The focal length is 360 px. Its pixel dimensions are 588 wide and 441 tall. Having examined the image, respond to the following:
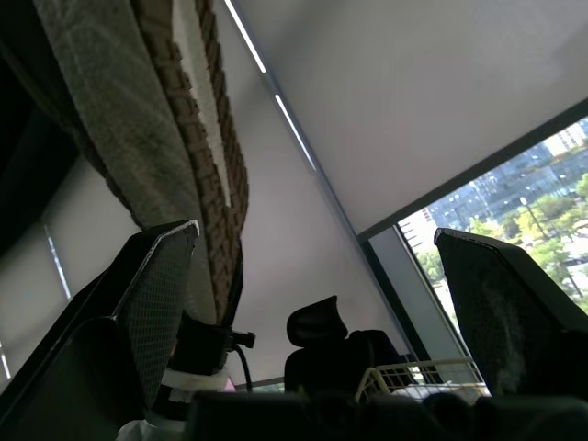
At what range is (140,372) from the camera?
70 millimetres

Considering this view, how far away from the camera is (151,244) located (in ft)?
0.257

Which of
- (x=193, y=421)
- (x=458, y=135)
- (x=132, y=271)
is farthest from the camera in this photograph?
(x=458, y=135)

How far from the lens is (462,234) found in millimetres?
95

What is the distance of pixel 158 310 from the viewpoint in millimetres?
78

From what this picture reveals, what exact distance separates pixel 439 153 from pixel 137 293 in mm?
997

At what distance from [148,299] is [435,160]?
99.7 centimetres

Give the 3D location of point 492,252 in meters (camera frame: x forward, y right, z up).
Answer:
(0.077, 0.043, -0.006)

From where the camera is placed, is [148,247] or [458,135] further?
[458,135]

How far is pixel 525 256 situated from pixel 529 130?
91.4cm

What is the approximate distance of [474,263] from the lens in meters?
0.084

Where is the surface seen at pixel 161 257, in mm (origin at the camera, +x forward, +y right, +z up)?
(80, -29, -8)

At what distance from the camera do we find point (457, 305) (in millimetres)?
94

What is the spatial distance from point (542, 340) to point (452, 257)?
3.5 centimetres

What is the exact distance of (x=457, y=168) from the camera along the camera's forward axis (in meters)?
0.934

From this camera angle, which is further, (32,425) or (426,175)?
(426,175)

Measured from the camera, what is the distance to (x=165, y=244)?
0.083 meters

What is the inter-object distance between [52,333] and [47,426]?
1.4cm

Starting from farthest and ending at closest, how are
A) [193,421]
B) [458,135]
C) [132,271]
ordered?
[458,135] → [132,271] → [193,421]

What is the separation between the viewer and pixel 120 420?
2.81 inches

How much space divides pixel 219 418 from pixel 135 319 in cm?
2.9

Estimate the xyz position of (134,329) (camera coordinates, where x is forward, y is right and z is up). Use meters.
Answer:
(0.068, -0.030, -0.020)

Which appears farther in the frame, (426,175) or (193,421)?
(426,175)
